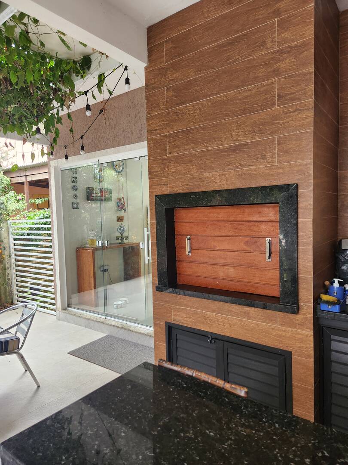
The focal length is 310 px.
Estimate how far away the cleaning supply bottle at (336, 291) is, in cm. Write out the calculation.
Endpoints: (338, 278), (338, 300)
Real span ≈ 13.6 cm
Span in the image = 300 - 278 = 22 px
Depth = focal length * real span / span in the image = 310 * 13.6 / 22 = 191.6 cm
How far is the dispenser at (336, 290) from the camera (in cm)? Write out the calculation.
Endpoints: (338, 278), (338, 300)
Real span ≈ 13.7 cm
Span in the image = 300 - 278 = 22 px
Depth = focal length * real span / span in the image = 310 * 13.7 / 22 = 193.0 cm
